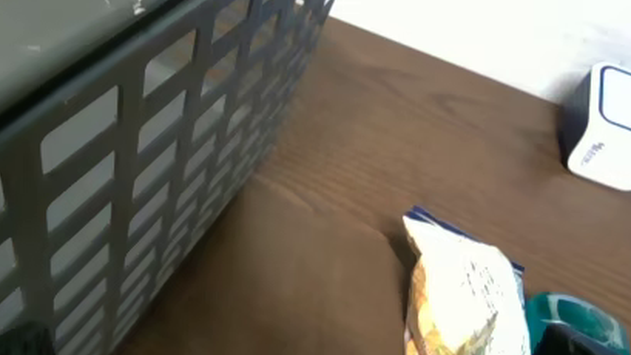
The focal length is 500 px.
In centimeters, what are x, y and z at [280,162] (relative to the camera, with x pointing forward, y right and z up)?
(44.5, -3.2, 1.3)

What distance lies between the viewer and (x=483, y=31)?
635 mm

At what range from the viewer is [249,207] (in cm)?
39.9

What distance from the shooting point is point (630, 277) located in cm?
47.9

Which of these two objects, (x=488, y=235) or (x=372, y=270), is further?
(x=488, y=235)

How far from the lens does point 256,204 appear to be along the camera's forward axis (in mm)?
403

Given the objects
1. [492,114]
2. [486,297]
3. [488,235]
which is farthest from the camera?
[492,114]

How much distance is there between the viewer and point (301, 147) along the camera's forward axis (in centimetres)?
46.7

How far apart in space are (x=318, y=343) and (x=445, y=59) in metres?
0.454

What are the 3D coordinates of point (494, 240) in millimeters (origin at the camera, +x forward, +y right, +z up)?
(458, 160, -56)

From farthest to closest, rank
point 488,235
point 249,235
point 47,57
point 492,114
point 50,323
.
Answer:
point 492,114
point 488,235
point 249,235
point 50,323
point 47,57

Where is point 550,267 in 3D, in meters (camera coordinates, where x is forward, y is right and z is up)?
(0.457, 0.209, -0.081)

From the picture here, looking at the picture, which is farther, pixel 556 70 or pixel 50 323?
pixel 556 70

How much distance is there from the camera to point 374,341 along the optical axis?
351 millimetres

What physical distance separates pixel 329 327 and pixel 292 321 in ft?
0.087

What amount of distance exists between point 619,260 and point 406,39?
356mm

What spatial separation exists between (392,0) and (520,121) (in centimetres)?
21.7

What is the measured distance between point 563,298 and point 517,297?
0.252 ft

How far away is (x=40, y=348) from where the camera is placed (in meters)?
0.088

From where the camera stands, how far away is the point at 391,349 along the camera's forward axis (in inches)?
13.84

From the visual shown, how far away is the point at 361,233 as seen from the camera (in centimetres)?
41.6

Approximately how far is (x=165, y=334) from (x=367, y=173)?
0.237 m
